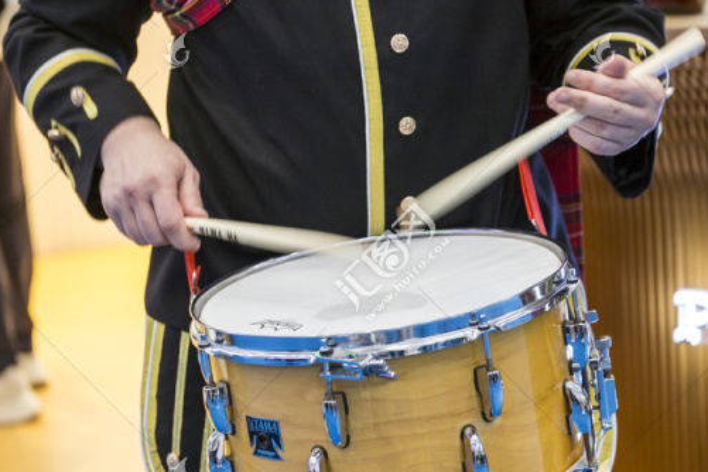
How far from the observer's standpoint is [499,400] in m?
1.06

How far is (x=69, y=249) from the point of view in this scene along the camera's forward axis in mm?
5842

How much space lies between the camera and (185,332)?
129cm

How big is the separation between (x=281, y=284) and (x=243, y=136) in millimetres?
175

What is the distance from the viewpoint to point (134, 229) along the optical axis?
1.18 m

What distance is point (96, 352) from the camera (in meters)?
4.34

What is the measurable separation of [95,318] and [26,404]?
1.06m

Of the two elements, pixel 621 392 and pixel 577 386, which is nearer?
pixel 577 386

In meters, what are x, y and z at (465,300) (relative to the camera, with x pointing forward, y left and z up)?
(1.08, -0.10, -0.06)

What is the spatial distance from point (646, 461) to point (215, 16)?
1238mm

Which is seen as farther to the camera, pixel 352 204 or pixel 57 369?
pixel 57 369

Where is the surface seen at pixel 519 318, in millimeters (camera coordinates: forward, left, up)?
(1053, -139, -69)

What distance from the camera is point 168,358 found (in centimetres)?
130

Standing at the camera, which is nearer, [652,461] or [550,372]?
[550,372]

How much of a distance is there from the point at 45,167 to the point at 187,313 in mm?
4411

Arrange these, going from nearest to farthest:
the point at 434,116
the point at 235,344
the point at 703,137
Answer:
the point at 235,344
the point at 434,116
the point at 703,137

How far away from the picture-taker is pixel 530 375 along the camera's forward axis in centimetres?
110

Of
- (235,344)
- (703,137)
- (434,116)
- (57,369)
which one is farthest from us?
(57,369)

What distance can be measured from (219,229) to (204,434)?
0.85 ft

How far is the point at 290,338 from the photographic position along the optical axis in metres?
1.04

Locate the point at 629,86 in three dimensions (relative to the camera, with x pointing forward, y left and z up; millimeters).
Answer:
(1162, -255, 138)

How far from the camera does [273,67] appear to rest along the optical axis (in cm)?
126

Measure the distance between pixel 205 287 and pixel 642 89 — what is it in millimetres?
461
